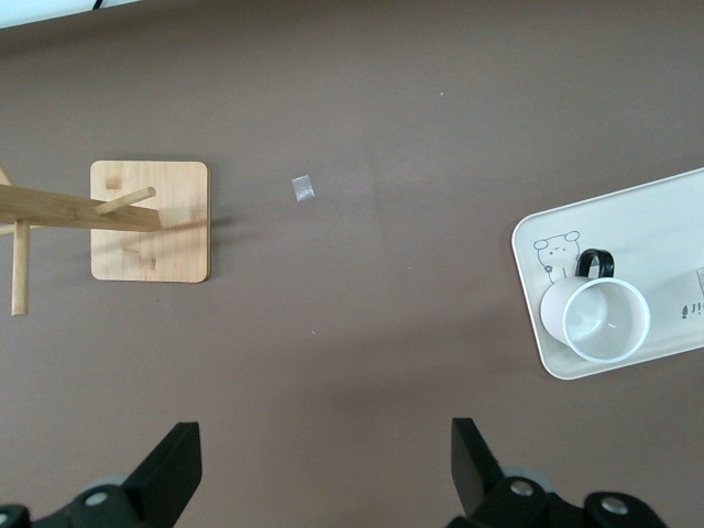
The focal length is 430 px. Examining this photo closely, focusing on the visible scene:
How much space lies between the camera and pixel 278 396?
1.893 ft

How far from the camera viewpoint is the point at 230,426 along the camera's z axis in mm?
583

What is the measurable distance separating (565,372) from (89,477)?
0.672 meters

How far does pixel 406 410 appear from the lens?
1.866ft

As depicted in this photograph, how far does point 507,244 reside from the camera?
0.551m

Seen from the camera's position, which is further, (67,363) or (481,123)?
(67,363)

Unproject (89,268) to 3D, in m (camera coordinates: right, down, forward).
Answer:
(-0.366, 0.000, 0.582)

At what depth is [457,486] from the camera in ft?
0.468

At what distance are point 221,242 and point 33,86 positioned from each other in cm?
33.3

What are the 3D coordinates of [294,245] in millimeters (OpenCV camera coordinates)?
(-81, -30, 565)

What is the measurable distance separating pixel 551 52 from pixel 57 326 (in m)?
0.754

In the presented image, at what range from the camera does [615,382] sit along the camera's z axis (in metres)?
0.553

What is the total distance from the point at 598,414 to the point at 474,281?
241 millimetres

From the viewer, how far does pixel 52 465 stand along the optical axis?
0.599 metres

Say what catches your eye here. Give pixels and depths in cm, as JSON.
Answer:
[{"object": "tray", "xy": [661, 215], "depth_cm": 53.7}, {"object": "cup", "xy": [603, 319], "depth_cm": 55.0}, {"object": "small pale scrap", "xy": [303, 187], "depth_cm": 56.1}, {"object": "wooden mug rack", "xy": [149, 220], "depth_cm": 53.5}]

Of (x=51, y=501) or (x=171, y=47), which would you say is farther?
(x=51, y=501)

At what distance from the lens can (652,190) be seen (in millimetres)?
536
